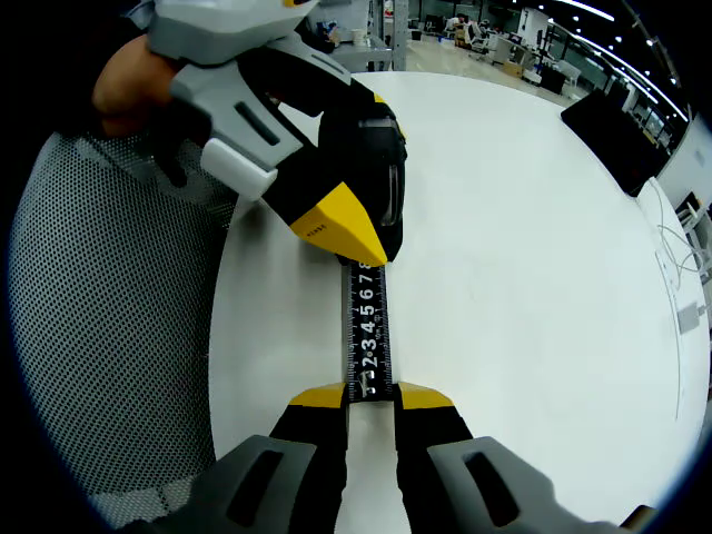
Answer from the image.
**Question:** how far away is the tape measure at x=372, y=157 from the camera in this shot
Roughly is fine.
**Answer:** 0.10 m.

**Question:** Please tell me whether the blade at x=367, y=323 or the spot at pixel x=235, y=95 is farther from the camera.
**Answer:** The blade at x=367, y=323.

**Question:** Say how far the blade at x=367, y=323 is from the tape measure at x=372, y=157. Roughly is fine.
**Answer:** 0.09 m.

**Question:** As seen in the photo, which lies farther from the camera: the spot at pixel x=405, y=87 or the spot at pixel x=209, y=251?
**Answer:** The spot at pixel x=405, y=87.

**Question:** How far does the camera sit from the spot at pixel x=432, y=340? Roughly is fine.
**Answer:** 0.13 m.

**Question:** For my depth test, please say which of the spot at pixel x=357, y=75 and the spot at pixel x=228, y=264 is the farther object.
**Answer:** The spot at pixel x=357, y=75.

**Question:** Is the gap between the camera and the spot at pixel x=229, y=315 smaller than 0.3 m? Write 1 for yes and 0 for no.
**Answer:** 1

